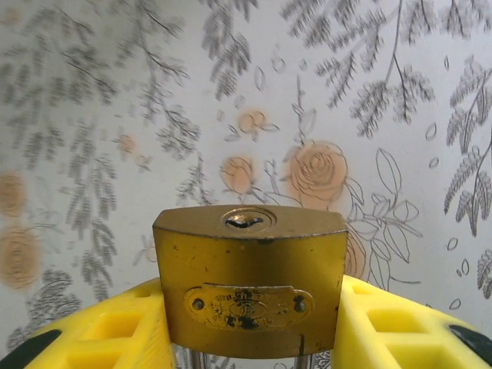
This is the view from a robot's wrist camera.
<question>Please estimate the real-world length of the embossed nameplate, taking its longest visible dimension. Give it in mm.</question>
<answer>32</answer>
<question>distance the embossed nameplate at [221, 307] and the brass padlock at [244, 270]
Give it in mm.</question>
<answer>12</answer>
